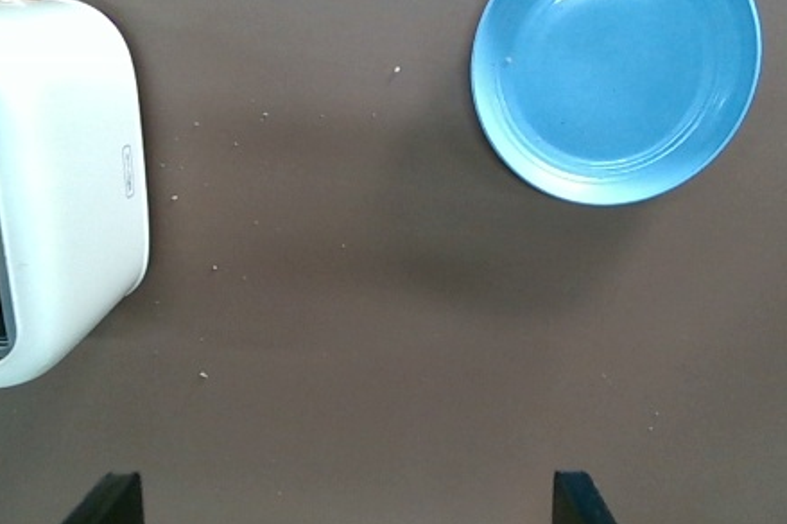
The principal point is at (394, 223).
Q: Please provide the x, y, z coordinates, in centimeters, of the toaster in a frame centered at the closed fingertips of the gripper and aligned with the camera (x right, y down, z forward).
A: (-19.4, -13.1, 19.3)
